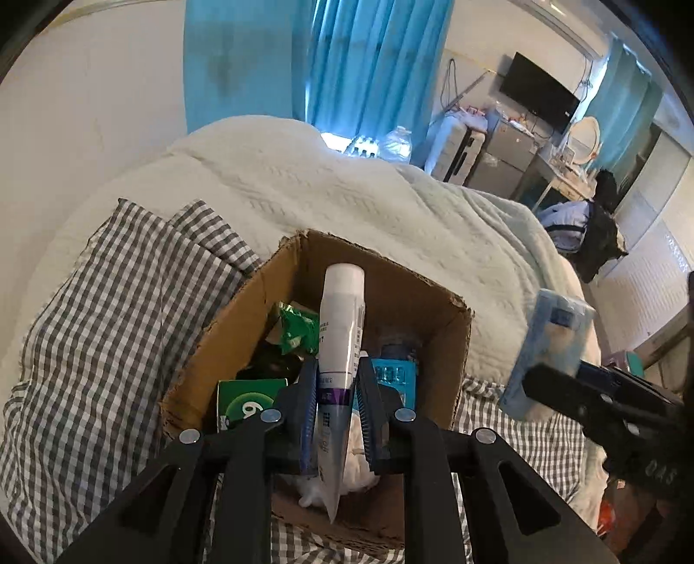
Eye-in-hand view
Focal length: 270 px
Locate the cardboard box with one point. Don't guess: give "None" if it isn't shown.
<243, 313>
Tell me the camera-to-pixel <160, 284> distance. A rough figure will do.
30 cm or so.
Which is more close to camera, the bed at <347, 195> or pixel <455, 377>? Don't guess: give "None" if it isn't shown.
Pixel <455, 377> is nearer.
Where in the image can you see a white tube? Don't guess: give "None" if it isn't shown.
<341, 347>
